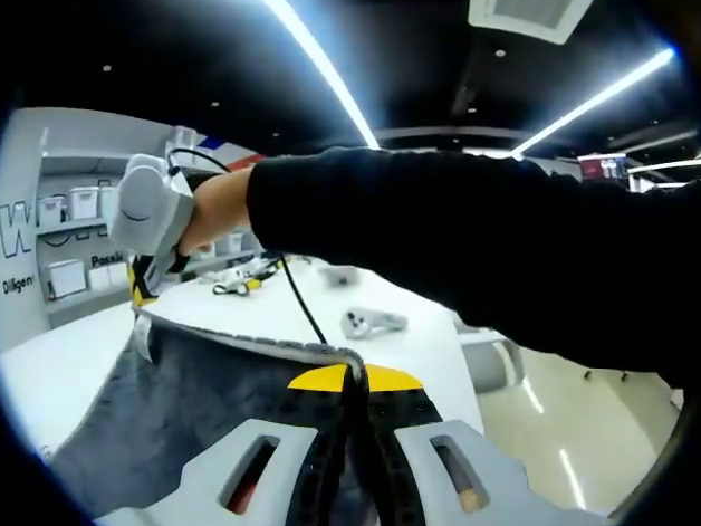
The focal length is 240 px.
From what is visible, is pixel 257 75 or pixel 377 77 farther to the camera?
pixel 377 77

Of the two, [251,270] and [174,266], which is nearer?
[174,266]

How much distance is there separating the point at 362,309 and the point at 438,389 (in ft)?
0.725

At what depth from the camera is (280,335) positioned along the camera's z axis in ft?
1.516

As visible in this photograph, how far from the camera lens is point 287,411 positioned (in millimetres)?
70

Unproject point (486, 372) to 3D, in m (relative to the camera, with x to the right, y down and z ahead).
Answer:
(0.424, 0.345, 0.600)

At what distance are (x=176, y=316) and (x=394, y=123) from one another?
4.616 m

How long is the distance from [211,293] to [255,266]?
23.8cm

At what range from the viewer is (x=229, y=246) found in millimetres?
2872

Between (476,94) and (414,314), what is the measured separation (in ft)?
12.773

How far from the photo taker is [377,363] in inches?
13.78

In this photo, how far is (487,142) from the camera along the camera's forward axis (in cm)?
434.0

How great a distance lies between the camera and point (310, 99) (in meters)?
2.833

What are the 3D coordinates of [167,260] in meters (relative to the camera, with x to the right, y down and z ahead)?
(-0.183, -0.002, 0.187)

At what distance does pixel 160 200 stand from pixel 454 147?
19.576ft

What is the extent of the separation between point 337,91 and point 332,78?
0.291m

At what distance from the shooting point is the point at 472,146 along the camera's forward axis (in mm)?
4633

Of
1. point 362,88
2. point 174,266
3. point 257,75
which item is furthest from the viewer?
point 362,88

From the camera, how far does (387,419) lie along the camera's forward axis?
6.8cm

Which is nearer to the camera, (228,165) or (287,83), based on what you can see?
(287,83)

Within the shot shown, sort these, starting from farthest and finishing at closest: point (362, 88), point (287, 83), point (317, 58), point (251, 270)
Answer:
point (362, 88), point (287, 83), point (317, 58), point (251, 270)

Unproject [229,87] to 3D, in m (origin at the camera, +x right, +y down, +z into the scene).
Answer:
(-1.462, -2.092, 1.988)

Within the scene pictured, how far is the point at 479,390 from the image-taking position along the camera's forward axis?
56.3 cm
